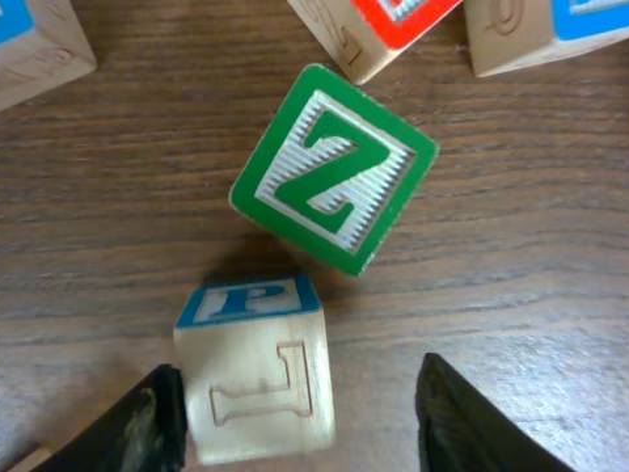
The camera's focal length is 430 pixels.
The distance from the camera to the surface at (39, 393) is 4.4 inches.
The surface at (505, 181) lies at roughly 4.7 inches from the camera.
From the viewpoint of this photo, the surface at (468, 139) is 4.5 inches away.
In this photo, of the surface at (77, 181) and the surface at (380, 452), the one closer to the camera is the surface at (77, 181).
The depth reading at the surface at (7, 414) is 4.4 inches.
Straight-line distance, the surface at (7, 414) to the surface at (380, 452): 4.2 inches.
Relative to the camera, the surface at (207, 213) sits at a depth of 4.3 inches.
